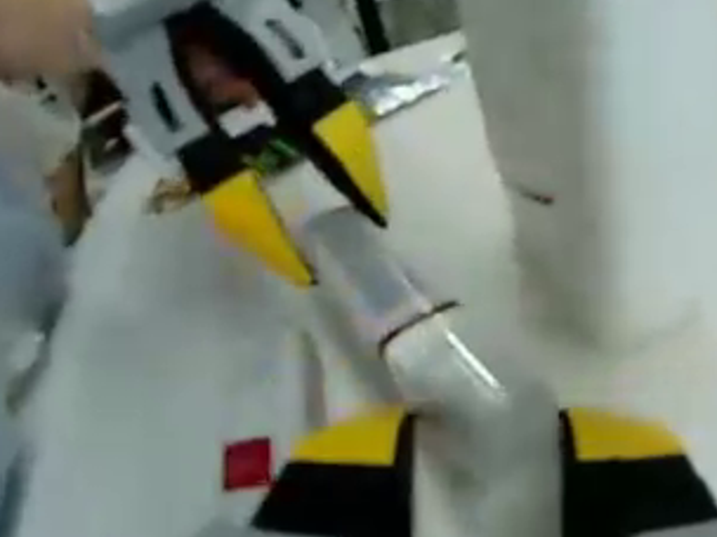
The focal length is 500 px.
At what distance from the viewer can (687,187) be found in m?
0.096

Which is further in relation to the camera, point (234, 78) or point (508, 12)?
point (234, 78)

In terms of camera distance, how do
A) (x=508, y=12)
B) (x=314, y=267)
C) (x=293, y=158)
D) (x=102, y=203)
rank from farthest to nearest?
1. (x=102, y=203)
2. (x=293, y=158)
3. (x=314, y=267)
4. (x=508, y=12)

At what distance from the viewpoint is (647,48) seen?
7.7 cm

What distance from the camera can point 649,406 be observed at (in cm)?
12.0

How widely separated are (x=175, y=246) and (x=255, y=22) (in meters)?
0.159

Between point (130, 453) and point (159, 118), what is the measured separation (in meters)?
0.133

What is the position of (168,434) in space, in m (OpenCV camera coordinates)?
(-0.079, 0.067, 0.181)

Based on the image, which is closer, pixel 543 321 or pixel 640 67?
pixel 640 67

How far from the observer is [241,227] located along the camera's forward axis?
0.180 meters

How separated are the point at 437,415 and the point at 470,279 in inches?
3.19

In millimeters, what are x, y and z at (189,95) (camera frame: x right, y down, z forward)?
(-71, -66, 184)

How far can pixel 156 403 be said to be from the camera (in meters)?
0.197

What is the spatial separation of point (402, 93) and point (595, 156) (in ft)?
0.978

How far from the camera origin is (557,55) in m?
0.091

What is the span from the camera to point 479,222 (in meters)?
0.214

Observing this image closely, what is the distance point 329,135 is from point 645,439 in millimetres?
155

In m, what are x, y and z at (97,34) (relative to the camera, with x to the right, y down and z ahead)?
(-0.117, -0.090, 0.172)

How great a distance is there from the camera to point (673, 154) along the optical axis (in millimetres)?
90

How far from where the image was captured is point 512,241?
19.5 centimetres

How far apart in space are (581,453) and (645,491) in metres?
0.019

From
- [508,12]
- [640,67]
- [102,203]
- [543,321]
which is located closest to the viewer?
[640,67]
